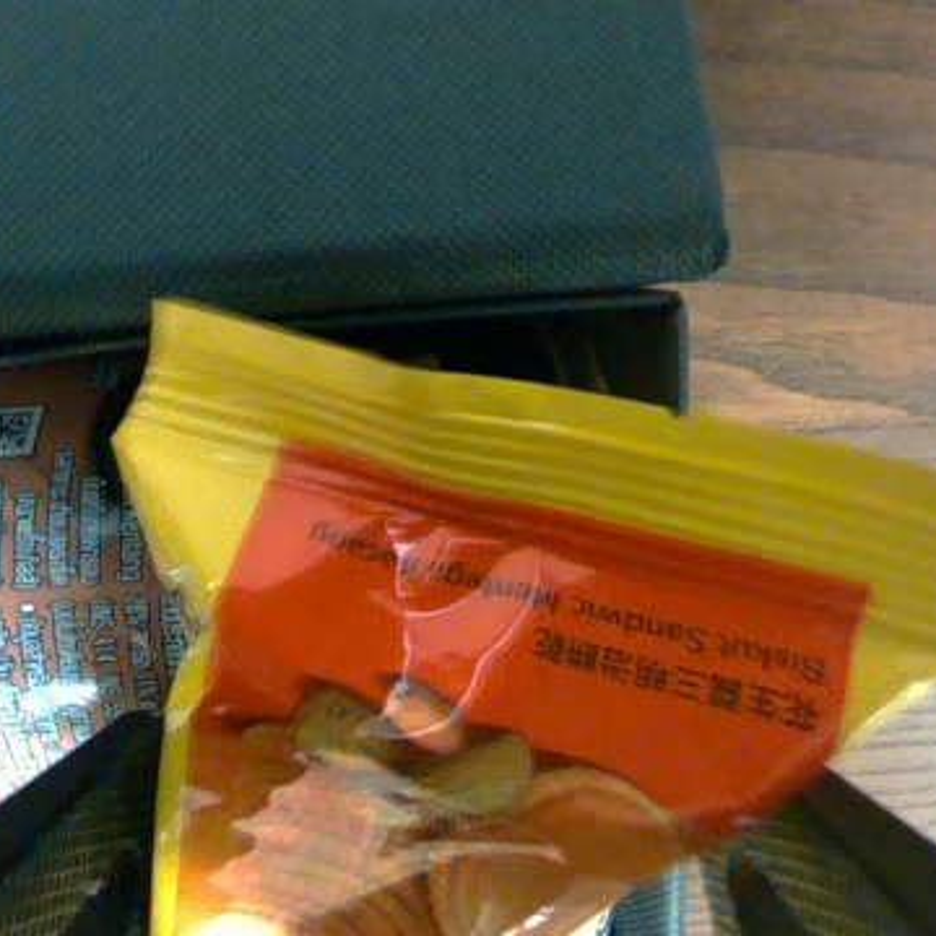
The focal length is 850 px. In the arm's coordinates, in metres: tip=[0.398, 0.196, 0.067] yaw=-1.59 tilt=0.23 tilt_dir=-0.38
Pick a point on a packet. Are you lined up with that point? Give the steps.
Packet: at (565, 601)
Spot straight below the gripper: (419, 773)
Error right in the image ≈ 0.010 m
Error up in the image ≈ 0.029 m
Image right, in the arm's axes = (cos(yaw), sin(yaw)) = (cos(-1.59), sin(-1.59)) = (-0.019, -1.000)
Image up, in the arm's axes = (-sin(yaw), cos(yaw)) = (1.000, -0.019)
Move = error right × image right + error up × image up = 0.010 × (-0.019, -1.000) + 0.029 × (1.000, -0.019) = (0.029, -0.011) m
New position = tip + move = (0.398, 0.196) + (0.029, -0.011) = (0.427, 0.185) m
Length of the move = √(0.029² + (-0.011)²) = 0.031 m
Lined up (within 0.02 m)? 0.031 ≥ 0.02, so no
